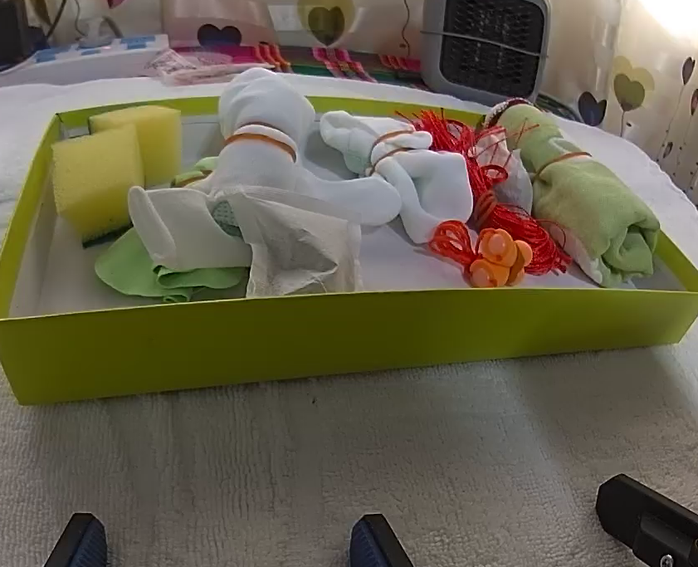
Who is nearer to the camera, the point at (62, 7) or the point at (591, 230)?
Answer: point at (591, 230)
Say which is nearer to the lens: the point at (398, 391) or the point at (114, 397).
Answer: point at (114, 397)
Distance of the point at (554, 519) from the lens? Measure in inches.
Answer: 5.1
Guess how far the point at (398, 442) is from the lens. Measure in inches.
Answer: 5.5
